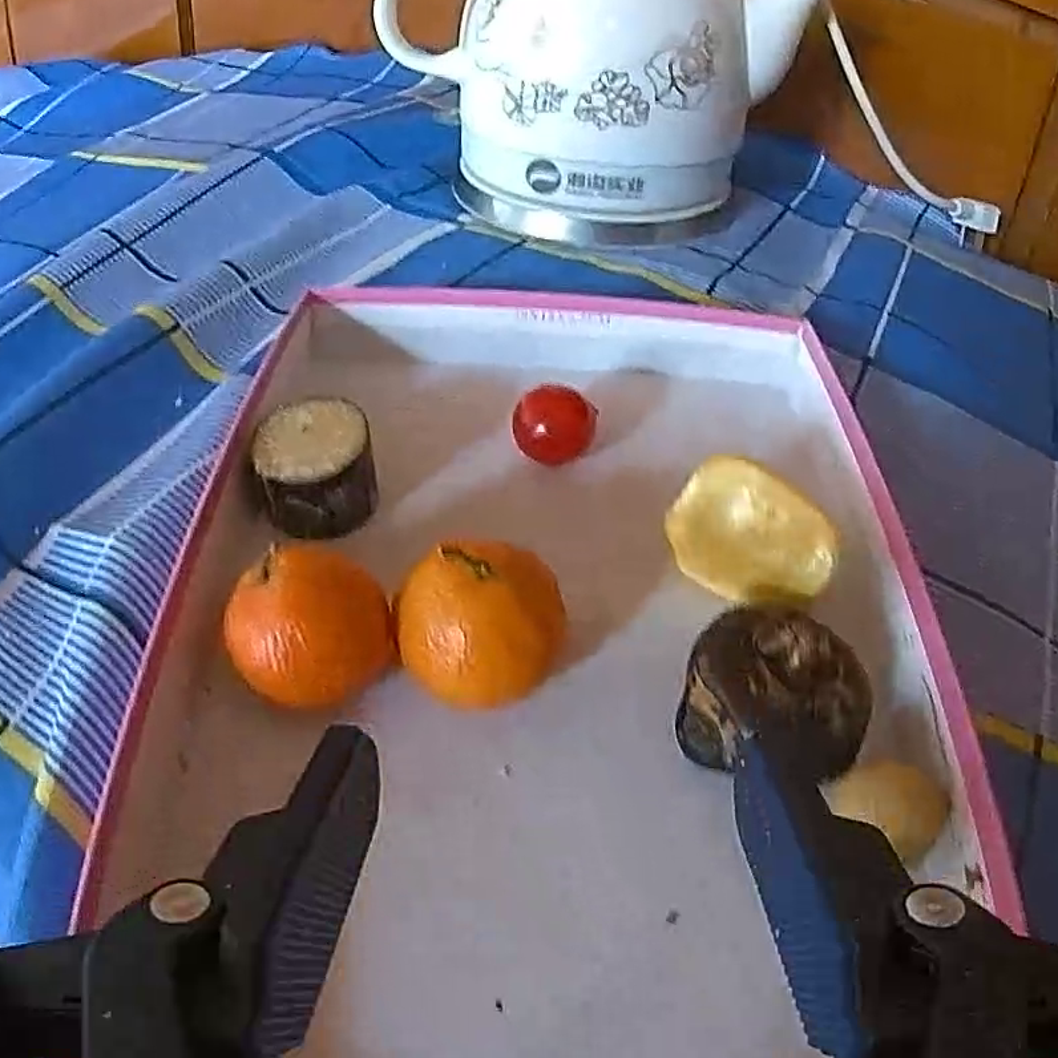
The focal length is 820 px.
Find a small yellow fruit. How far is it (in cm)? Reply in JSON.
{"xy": [893, 803], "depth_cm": 16.2}
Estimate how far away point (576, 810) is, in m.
0.182
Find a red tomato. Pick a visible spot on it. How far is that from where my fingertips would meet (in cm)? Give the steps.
Where the fingertips would meet: pixel (551, 743), depth ≈ 13.1 cm
Red tomato: pixel (554, 425), depth ≈ 25.1 cm
Ahead = object depth - fingertip depth = 25.1 - 13.1 = 12.0 cm
Right of the fingertips ≈ 0.1 cm
Down from the fingertips ≈ -6.7 cm
Distance = sqrt(ahead^2 + right^2 + down^2) = sqrt(12.0^2 + 0.1^2 + (-6.7)^2) = 13.7 cm
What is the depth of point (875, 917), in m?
0.074
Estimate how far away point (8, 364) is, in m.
0.283
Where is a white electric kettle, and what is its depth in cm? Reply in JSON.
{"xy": [601, 69], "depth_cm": 32.5}
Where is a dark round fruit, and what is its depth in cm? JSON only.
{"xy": [780, 681], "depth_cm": 18.0}
